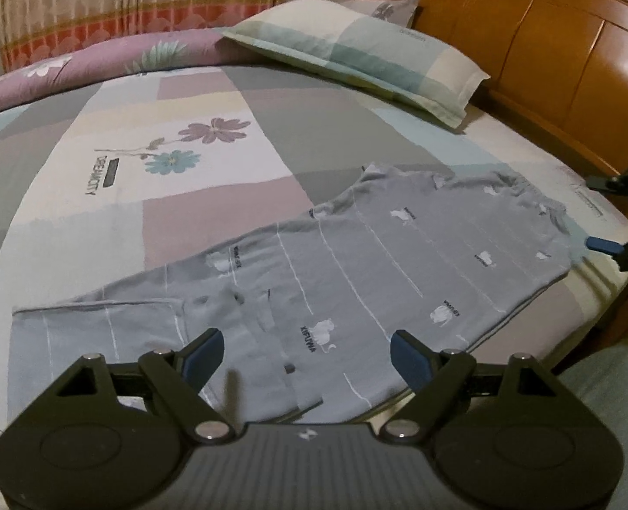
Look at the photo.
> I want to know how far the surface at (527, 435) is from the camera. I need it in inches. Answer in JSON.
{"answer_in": 1.9}
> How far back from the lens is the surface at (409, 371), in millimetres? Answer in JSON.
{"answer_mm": 116}
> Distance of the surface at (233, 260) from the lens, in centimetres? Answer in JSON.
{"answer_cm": 24.4}
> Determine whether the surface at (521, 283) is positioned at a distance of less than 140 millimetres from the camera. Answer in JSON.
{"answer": false}
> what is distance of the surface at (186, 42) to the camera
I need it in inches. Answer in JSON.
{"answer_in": 28.7}
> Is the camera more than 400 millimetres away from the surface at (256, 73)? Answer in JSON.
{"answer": true}
